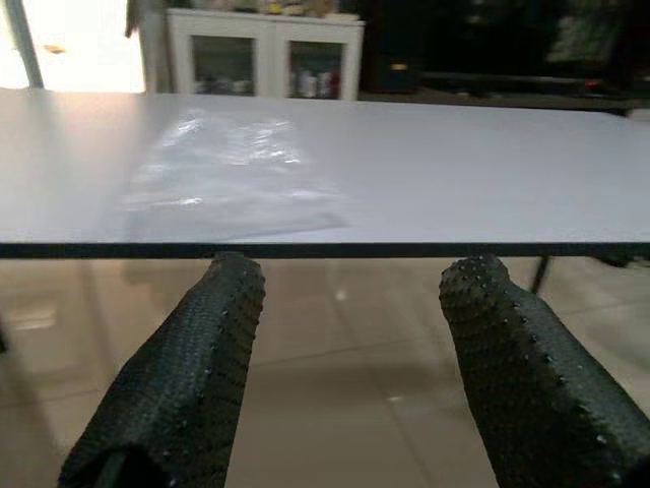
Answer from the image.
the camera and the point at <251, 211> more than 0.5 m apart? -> No.
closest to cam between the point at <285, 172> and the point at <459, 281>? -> The point at <459, 281>.
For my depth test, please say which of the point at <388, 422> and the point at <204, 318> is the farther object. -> The point at <388, 422>.
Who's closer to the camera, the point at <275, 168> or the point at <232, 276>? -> The point at <232, 276>.
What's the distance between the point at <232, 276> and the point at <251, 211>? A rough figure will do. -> Approximately 0.28 m.
